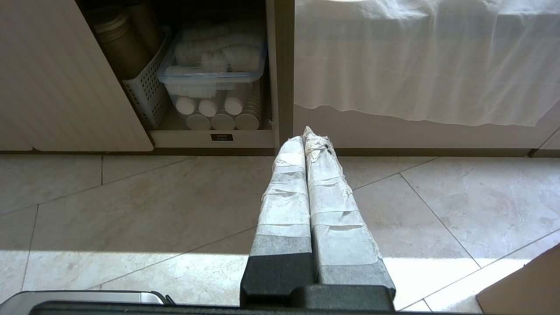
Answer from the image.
extra camera distance the spot at pixel column 155, row 117 compared to the white cloth at pixel column 419, row 61 (cm) = 26.4
line length the spot at pixel column 207, row 194 to the spot at pixel column 445, row 99 (cm) = 72.6
the spot at pixel column 206, row 269 distance from lens (cm) = 72.3
sensor-to-spot at pixel column 137, row 144 distance (cm) = 90.3
depth reading for the spot at pixel column 207, row 194 (cm) = 87.3
